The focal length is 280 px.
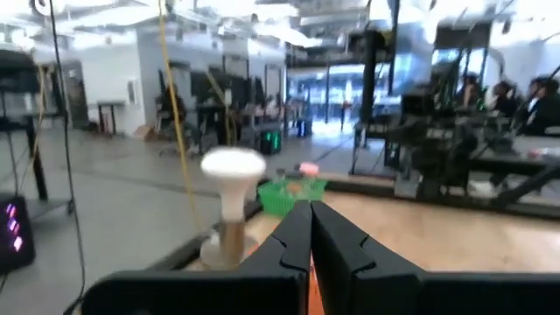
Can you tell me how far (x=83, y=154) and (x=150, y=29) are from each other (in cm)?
242.7

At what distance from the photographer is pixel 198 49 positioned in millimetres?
4608

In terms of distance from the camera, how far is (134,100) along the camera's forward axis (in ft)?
17.111

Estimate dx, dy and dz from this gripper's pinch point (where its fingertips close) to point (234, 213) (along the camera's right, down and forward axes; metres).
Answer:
(-0.081, 0.058, 0.309)

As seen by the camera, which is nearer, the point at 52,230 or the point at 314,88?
the point at 52,230

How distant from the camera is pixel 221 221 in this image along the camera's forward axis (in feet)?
1.394

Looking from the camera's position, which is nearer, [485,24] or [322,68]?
[485,24]

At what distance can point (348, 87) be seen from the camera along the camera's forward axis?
4.517 meters

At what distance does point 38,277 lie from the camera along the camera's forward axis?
1.686 m

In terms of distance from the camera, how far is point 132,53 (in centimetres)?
503.7

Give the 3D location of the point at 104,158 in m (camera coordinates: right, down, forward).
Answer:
(-2.723, -0.032, 4.310)

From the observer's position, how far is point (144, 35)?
4978mm

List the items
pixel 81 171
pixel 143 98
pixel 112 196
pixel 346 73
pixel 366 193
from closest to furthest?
pixel 366 193, pixel 112 196, pixel 81 171, pixel 346 73, pixel 143 98

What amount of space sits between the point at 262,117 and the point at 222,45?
134.6cm

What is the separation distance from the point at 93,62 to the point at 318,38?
13.258ft

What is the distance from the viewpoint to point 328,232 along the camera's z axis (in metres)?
0.079

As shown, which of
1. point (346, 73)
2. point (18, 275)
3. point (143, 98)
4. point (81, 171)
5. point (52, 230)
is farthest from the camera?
point (143, 98)

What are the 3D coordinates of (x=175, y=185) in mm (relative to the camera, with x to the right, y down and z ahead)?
(-1257, 284, 3330)

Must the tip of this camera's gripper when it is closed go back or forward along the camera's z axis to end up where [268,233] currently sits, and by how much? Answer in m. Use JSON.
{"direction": "forward", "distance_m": 0.434}

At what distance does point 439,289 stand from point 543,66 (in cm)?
493.7

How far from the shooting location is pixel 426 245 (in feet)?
1.641

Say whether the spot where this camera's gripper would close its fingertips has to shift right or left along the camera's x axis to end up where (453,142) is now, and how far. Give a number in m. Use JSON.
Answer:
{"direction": "right", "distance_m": 0.310}

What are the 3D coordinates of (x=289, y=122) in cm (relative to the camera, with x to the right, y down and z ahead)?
(11.7, -65.9, 482.9)

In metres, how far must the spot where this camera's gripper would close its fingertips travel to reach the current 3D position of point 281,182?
0.550

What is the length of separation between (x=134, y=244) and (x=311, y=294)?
6.942 ft

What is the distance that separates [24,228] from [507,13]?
5350 millimetres

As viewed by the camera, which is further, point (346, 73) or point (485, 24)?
point (346, 73)
